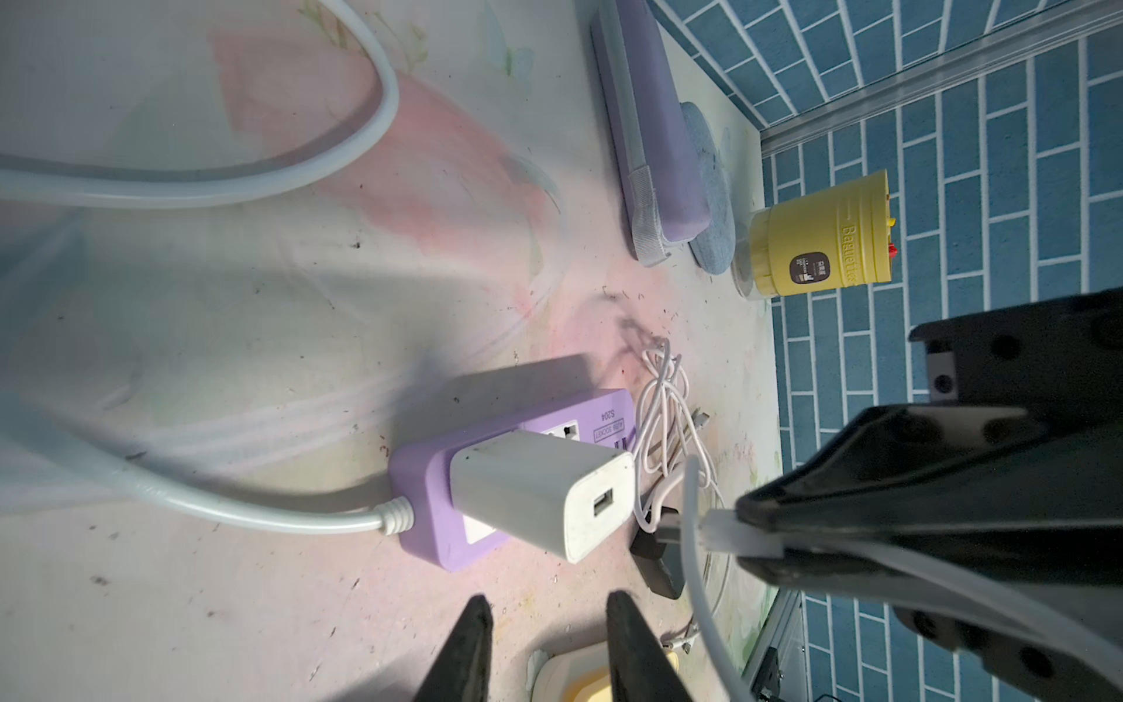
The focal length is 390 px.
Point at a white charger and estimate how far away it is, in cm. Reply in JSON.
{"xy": [547, 488], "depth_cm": 13.1}
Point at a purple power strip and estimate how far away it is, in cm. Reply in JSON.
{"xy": [602, 410], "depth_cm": 23.8}
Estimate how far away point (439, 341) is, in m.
0.19
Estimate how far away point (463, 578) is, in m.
0.20
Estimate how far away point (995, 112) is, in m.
0.51
